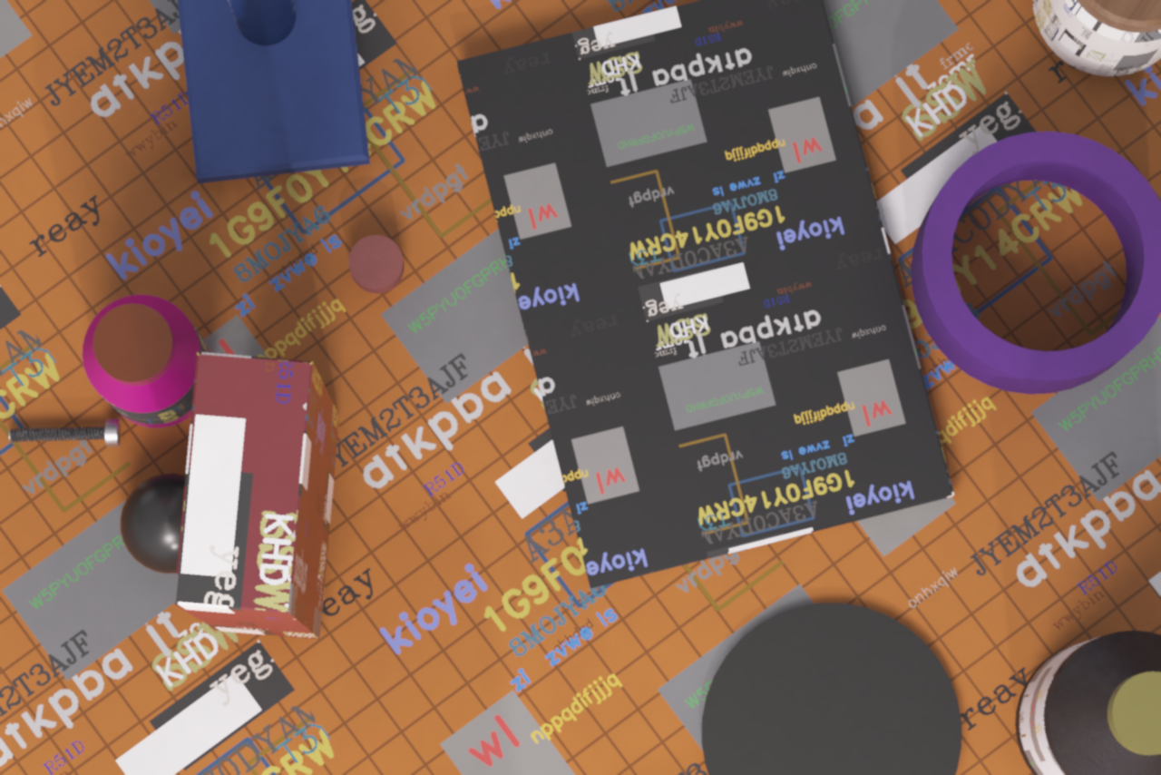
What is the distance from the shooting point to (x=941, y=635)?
5.257 ft

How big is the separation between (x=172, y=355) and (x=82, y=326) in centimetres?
10.3

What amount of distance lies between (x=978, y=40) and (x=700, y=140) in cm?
12.2

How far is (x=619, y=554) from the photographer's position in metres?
1.59

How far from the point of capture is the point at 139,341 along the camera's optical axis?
151.4cm

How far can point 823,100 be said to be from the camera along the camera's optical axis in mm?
1614

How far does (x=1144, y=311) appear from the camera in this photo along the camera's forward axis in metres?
1.57

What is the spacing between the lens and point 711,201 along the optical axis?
1.61m

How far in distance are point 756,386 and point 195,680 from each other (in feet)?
0.83

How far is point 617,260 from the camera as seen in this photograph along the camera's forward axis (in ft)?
5.27

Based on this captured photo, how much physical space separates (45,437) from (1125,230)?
44.1 cm

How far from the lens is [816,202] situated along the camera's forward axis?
1.61m

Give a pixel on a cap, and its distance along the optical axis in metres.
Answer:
(376, 264), 1.602 metres

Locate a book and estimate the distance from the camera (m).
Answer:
(703, 282), 1.606 m

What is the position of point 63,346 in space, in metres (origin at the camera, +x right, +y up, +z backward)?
(-0.209, 0.017, -1.612)

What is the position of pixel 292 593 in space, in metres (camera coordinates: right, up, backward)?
(-0.102, -0.073, -1.415)
